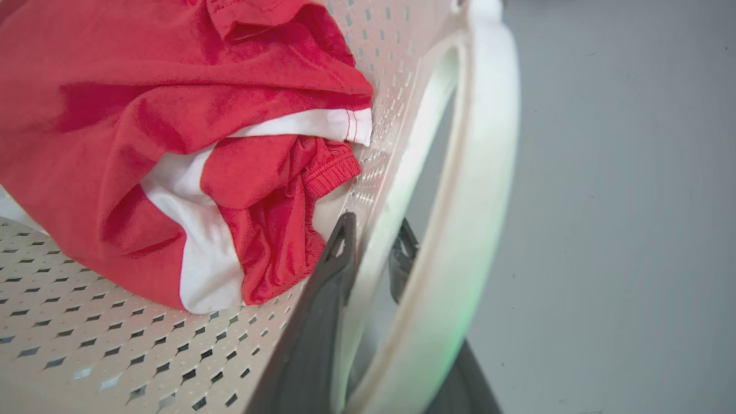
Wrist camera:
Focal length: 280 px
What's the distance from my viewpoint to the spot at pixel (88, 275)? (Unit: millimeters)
169 mm

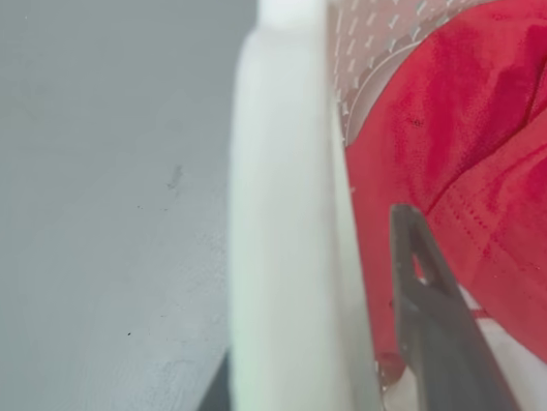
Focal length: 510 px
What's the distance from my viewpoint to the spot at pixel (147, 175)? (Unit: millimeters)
450 mm

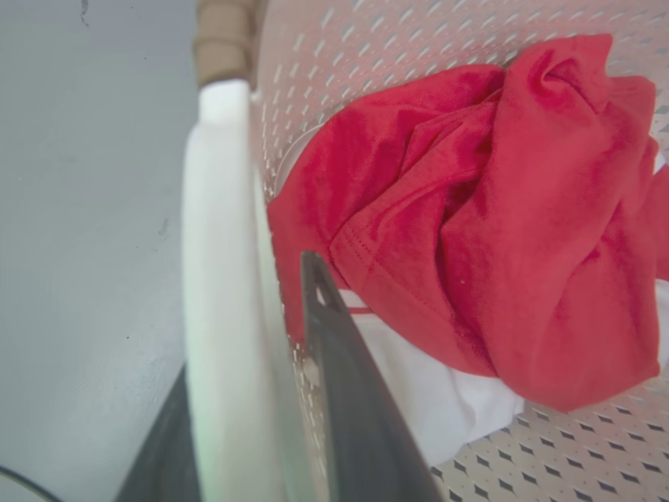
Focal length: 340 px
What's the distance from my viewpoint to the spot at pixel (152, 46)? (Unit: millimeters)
406 mm

